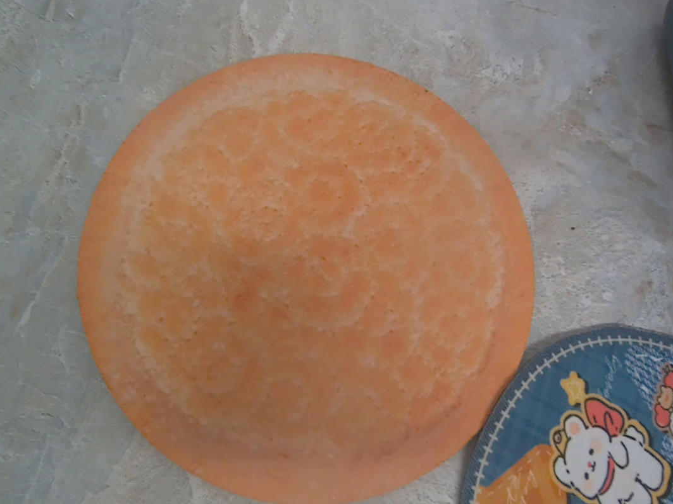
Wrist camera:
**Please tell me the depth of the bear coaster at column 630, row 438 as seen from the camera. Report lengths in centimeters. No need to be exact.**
I'd say 19 cm.

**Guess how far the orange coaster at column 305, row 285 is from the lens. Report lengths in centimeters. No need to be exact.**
Roughly 19 cm from the viewpoint.

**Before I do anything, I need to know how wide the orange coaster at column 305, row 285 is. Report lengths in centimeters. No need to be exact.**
Roughly 20 cm.

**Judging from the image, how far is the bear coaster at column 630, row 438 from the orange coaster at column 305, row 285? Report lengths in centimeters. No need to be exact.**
I get 16 cm.

